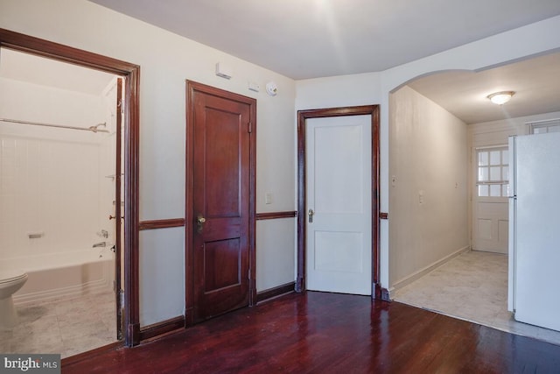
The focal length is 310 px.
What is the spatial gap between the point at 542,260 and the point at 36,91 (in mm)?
5569

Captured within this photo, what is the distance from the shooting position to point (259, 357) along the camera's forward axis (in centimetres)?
215

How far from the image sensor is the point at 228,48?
2.82 m

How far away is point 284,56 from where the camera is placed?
117 inches

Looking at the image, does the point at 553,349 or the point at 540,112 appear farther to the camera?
the point at 540,112

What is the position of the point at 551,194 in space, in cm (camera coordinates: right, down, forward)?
(228, 6, 258)

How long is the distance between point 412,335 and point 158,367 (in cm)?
192

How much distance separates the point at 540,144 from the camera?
8.68 ft

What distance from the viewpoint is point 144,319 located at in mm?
2387

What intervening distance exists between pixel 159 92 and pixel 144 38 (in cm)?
41

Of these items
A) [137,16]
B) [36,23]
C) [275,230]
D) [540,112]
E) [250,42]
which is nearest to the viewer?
[36,23]

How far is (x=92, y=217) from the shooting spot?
13.4ft

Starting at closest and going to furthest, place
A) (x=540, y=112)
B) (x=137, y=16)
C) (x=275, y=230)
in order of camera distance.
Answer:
1. (x=137, y=16)
2. (x=275, y=230)
3. (x=540, y=112)

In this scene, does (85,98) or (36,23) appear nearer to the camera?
(36,23)

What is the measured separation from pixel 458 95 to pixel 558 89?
114cm

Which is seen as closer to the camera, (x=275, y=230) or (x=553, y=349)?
(x=553, y=349)

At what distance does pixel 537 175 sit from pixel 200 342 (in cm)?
313

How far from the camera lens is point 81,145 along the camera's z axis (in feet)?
13.2

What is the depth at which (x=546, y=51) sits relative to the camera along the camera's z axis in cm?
232

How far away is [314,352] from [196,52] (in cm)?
261

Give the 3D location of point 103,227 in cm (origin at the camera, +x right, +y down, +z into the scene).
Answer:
(-229, 52, 400)

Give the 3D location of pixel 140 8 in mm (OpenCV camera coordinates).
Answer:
(-982, -1256, 2170)

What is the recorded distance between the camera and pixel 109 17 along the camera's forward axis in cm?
219
